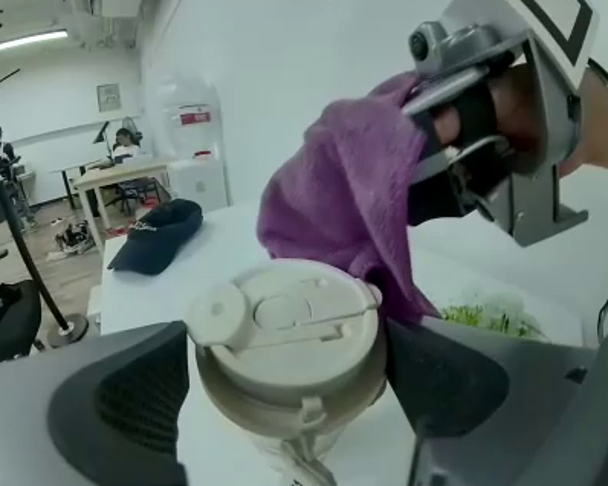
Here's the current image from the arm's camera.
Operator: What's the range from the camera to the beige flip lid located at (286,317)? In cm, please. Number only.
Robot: 8.6
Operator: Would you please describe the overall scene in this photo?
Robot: A gripper's dark jaws are on either side of a beige lidded container at a white table, while a second hand-held gripper holds a purple cloth next to it. A dark cap lies on the table to the left, and something green is partly visible on the right. In the background is a bright room with a wooden table and a person sitting further back.
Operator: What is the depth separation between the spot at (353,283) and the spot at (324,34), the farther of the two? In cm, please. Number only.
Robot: 39.8
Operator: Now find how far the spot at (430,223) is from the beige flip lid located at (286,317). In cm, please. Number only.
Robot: 49.5
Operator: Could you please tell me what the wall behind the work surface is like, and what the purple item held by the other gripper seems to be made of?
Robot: A plain white wall; soft fabric
